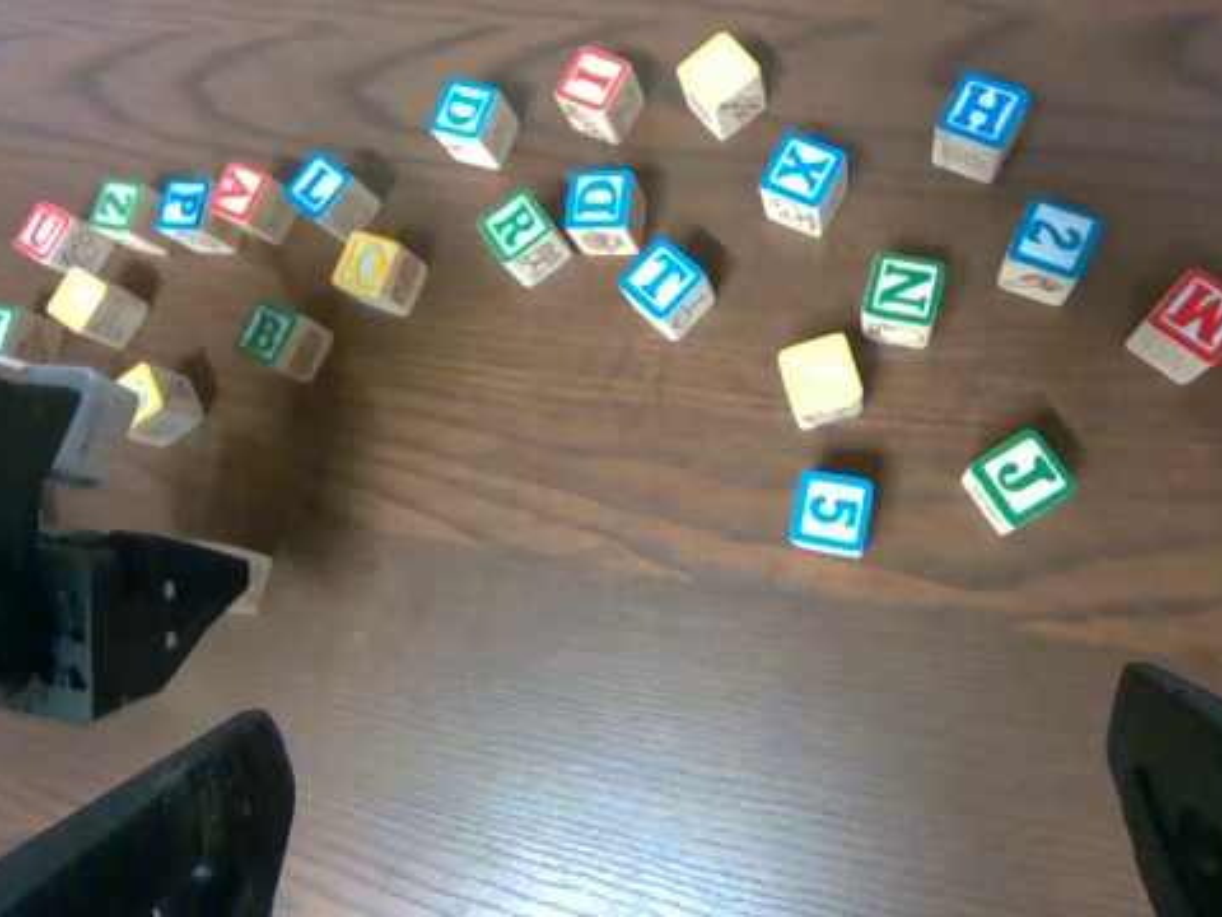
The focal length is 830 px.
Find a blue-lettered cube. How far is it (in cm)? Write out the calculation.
Pixel: (800, 182)
Endpoints: (787, 226), (821, 141)
Size in pixels = √((821 − 787)² + (226 − 141)²) = 92 px
Physical size ≈ 4.0 cm
Depth = focal length × physical size ÷ size in pixels = 830 × 4.0 ÷ 92 = 36.1 cm
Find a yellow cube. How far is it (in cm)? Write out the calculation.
Pixel: (818, 360)
Endpoints: (810, 343), (834, 421)
Size in pixels = √((834 − 810)² + (421 − 343)²) = 82 px
Physical size ≈ 3.5 cm
Depth = focal length × physical size ÷ size in pixels = 830 × 3.5 ÷ 82 = 35.4 cm
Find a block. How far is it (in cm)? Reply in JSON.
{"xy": [1202, 317], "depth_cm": 32.4}
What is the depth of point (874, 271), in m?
0.35
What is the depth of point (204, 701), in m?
0.42
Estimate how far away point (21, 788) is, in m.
0.43
